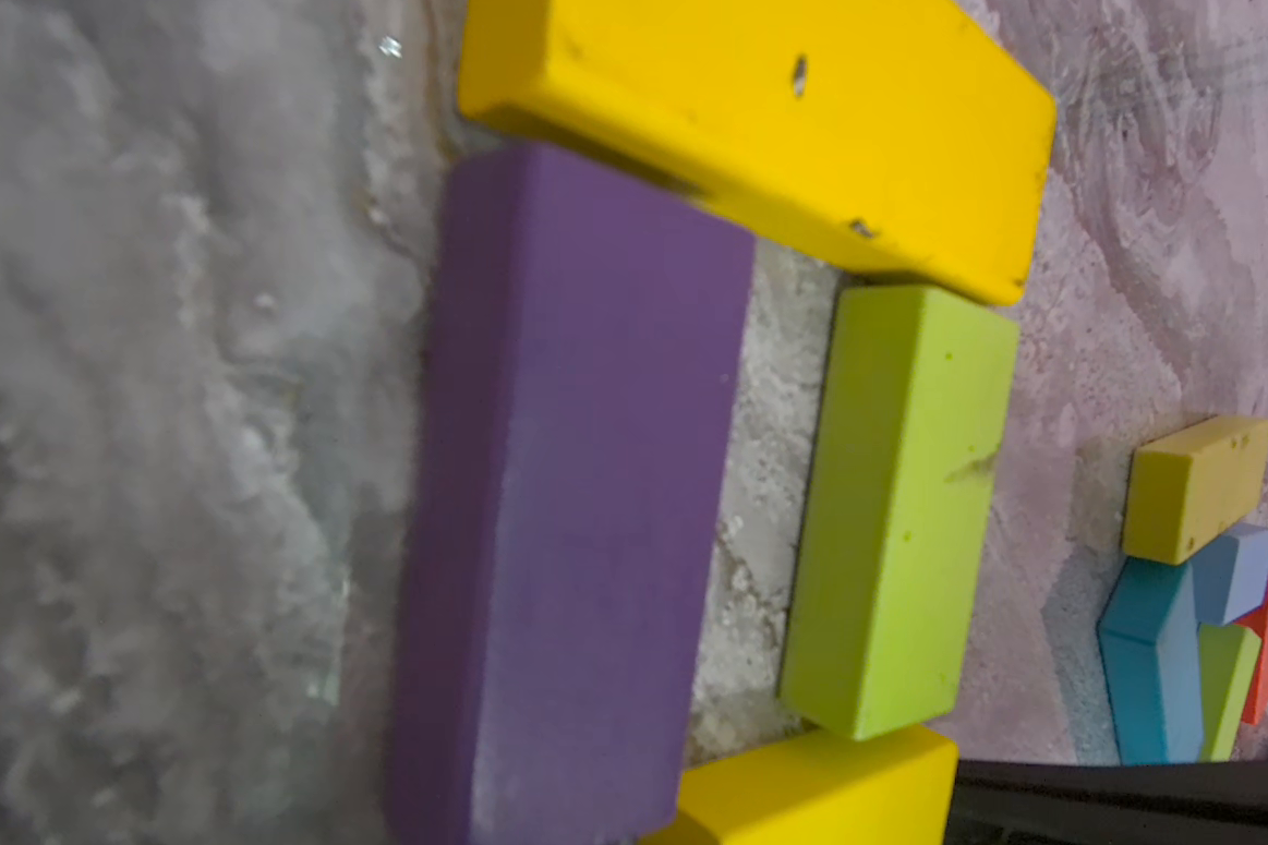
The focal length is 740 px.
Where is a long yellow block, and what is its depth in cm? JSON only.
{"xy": [704, 29], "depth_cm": 6.6}
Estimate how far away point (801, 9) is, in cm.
7.4
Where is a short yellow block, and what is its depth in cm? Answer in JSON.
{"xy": [1198, 470], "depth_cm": 19.9}
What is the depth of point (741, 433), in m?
0.101
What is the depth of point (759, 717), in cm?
11.4
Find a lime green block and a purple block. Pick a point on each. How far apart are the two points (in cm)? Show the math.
Lime green block: at (922, 352), depth ≈ 9.9 cm
Purple block: at (595, 284), depth ≈ 6.3 cm
Difference in the image plane ≈ 4.3 cm
Depth difference = 9.9 - 6.3 = 3.6 cm
Total distance = √(difference in the image plane² + depth difference²) = √(4.3² + 3.6²) = 5.6 cm
